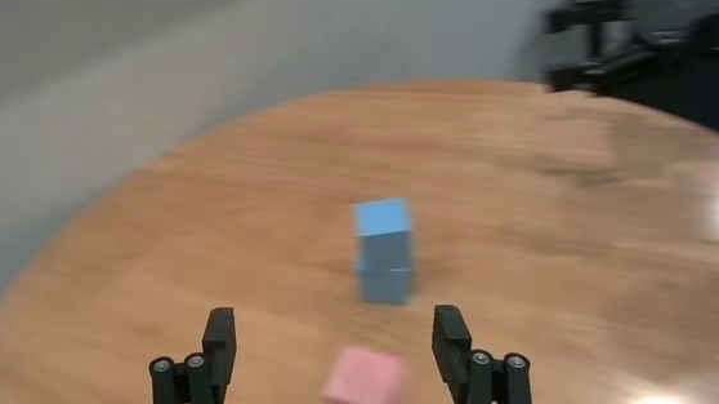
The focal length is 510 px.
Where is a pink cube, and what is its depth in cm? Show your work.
Position in the image: (366, 377)
Edge pixels: (330, 376), (399, 383)
Apparent span = sqrt((399 - 330)^2 + (383 - 376)^2) = 69 px
Real span ≈ 3.3 cm
Depth = focal length * real span / apparent span = 510 * 3.3 / 69 = 24.4 cm
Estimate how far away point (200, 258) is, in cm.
39.2
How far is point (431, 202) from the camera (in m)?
0.391
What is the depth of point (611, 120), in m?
0.432
